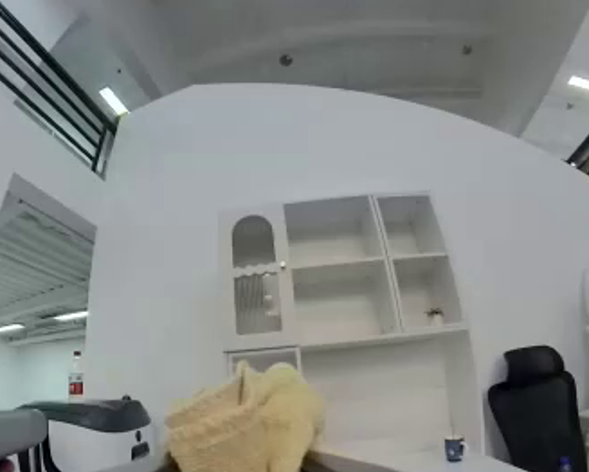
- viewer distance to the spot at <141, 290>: 1.44 m.
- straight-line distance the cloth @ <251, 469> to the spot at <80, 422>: 1.12 m.
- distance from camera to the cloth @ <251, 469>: 0.06 m.
